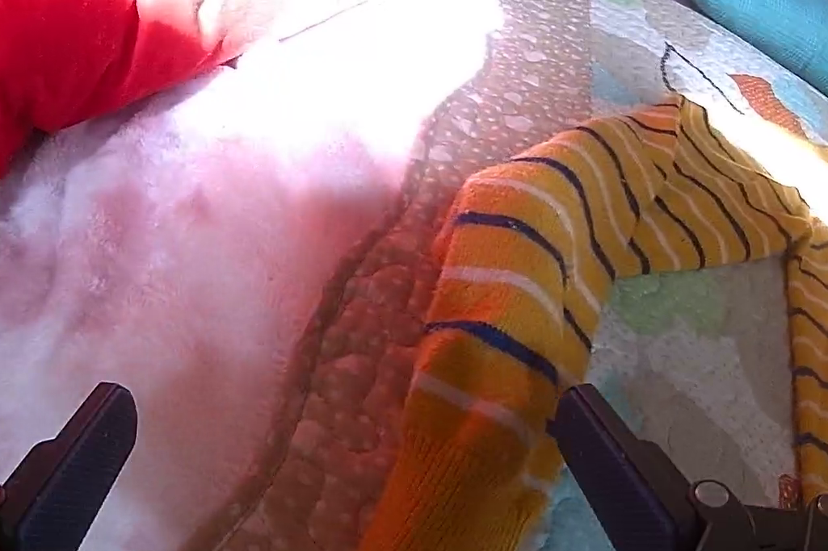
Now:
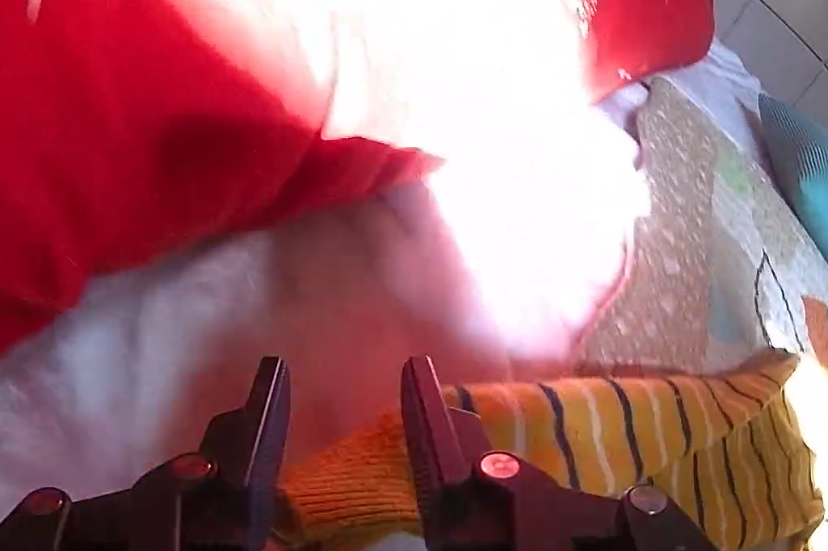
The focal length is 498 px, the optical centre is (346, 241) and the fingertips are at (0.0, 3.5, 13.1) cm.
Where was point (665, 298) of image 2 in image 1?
[529, 76]
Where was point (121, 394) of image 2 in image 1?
[50, 217]
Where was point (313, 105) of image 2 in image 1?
out of view
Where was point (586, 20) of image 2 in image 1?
out of view
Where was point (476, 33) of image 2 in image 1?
out of view
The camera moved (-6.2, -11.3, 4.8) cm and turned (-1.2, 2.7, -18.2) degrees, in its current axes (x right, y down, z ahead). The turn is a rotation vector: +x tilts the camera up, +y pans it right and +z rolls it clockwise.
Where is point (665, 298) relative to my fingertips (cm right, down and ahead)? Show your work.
Same point in image 1: (529, 76)
Lens distortion: too large to triangulate
Depth ~ 26.8 cm
Right of the camera ~ 20.2 cm
Down from the camera ~ 3.6 cm
From the fingertips = (right, down, depth) - fingertips = (20.2, 3.6, 26.8) - (0.0, 3.5, 13.1) = (20.2, 0.1, 13.7) cm
Would the fingertips close on that exact spot? no
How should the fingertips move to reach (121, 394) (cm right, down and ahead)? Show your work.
Same point in image 1: (50, 217)
Lens distortion: too large to triangulate
Depth ~ 15.2 cm
Right of the camera ~ -7.7 cm
Down from the camera ~ 5.2 cm
From the fingertips = (right, down, depth) - fingertips = (-7.7, 5.2, 15.2) - (0.0, 3.5, 13.1) = (-7.7, 1.7, 2.1) cm
Would the fingertips close on that exact spot? no
